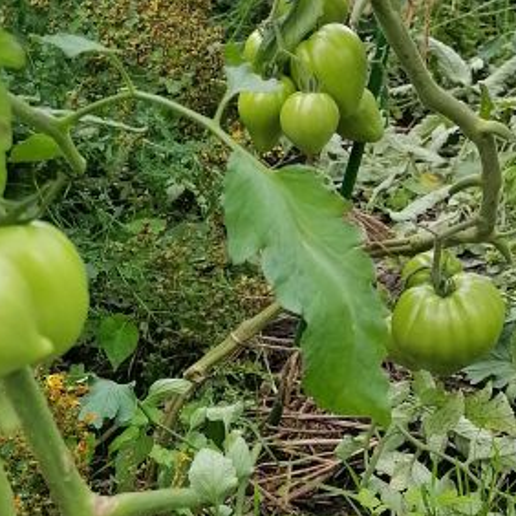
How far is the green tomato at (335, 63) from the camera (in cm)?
122.1
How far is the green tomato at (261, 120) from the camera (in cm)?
124.7
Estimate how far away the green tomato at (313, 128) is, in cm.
120.8
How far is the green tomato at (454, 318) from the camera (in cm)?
137.8
